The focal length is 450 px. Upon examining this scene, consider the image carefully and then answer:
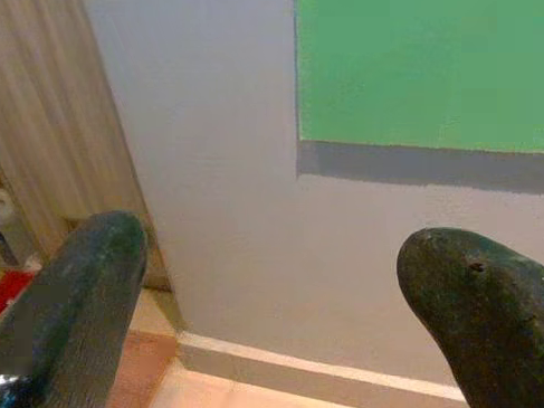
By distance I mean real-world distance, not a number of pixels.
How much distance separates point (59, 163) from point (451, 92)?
0.81 meters

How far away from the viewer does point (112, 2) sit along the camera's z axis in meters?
0.56

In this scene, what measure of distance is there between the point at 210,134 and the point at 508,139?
36.7cm

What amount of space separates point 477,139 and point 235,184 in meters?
0.32

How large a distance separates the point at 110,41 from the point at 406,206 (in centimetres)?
45.1

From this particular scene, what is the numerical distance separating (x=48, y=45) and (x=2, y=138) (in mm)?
282

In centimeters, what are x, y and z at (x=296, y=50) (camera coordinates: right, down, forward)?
(2.8, -17.7, 52.4)

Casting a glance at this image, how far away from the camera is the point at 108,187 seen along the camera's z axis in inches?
37.58

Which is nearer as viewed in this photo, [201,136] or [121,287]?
[121,287]

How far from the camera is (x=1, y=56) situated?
2.792 ft

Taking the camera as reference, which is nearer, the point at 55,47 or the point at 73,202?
the point at 55,47

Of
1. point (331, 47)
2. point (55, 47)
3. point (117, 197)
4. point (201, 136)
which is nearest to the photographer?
point (331, 47)

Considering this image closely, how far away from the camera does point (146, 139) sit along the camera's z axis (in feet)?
2.17

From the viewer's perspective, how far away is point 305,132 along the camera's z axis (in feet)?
1.88

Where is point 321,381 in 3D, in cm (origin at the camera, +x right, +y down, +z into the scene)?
(9.3, 34.0, 85.5)

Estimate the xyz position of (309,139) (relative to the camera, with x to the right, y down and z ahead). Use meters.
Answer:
(0.047, -0.082, 0.576)

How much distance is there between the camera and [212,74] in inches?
22.45

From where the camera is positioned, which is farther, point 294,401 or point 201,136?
point 294,401

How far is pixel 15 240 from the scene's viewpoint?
3.741 feet

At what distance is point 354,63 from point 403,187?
0.17m

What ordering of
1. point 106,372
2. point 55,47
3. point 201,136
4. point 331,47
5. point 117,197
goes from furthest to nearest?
point 117,197 → point 55,47 → point 201,136 → point 331,47 → point 106,372

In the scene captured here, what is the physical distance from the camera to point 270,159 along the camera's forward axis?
617 millimetres

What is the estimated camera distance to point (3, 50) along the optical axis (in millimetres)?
843
